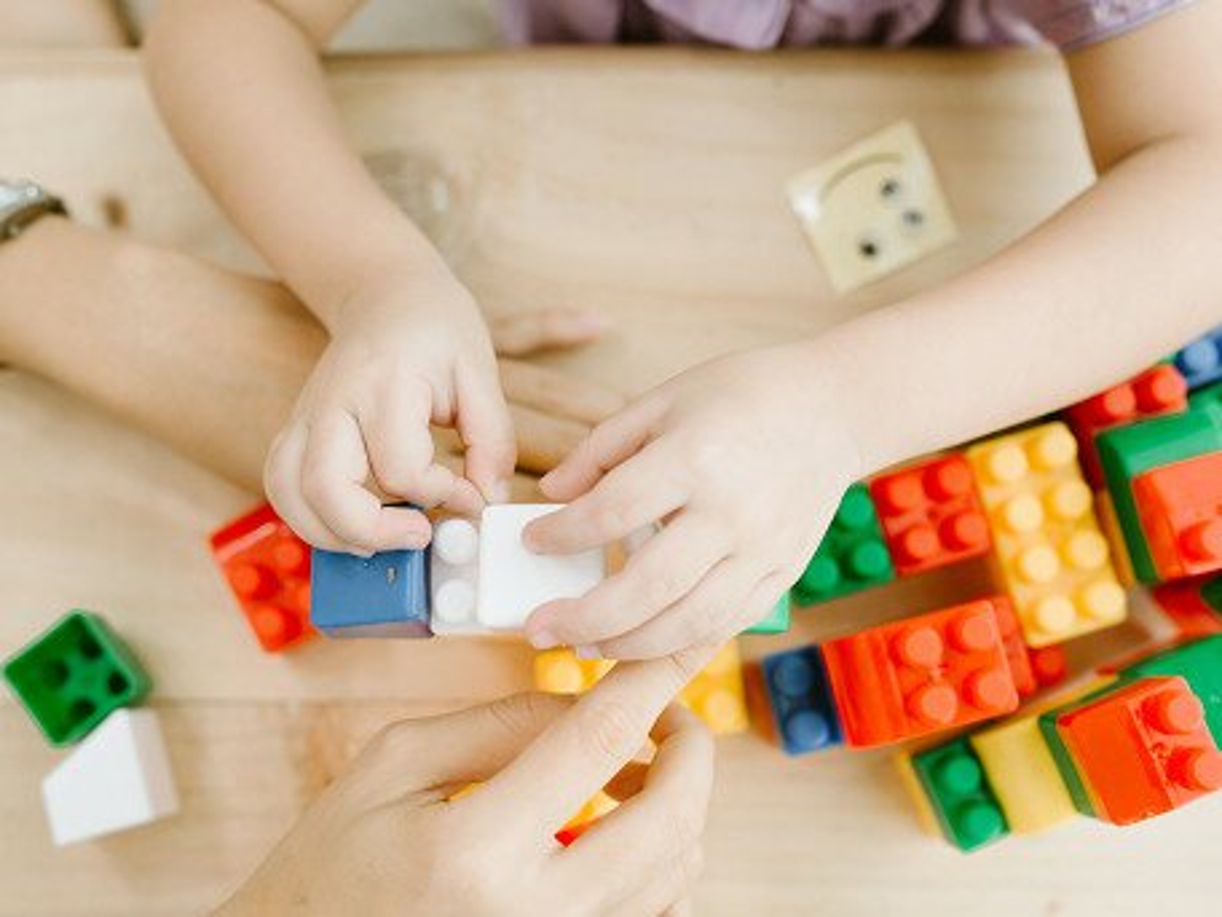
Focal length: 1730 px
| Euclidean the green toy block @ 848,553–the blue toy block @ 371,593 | 14.9 cm. |
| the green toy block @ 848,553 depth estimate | 51.0 cm. |
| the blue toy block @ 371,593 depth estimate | 43.8 cm. |
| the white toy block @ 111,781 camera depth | 50.5 cm. |
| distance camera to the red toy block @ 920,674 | 48.9 cm. |
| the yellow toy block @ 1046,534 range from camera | 50.9 cm. |
